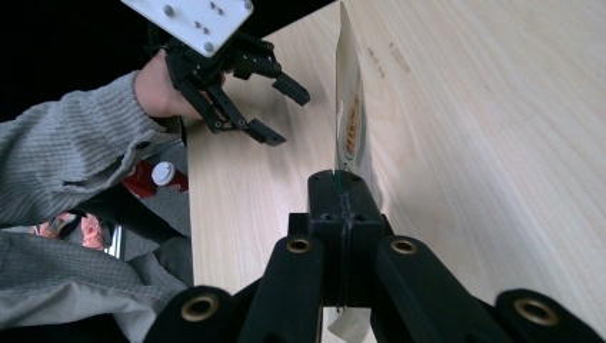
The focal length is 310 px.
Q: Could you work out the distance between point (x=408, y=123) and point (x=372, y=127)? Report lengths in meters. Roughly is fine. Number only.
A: 0.04
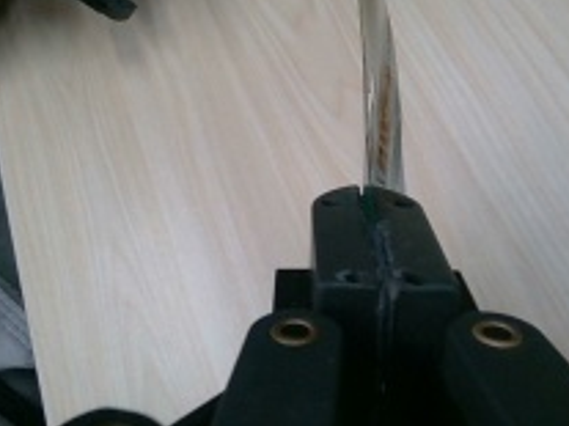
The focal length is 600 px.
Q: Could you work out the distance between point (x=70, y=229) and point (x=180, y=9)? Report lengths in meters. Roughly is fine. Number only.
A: 0.18
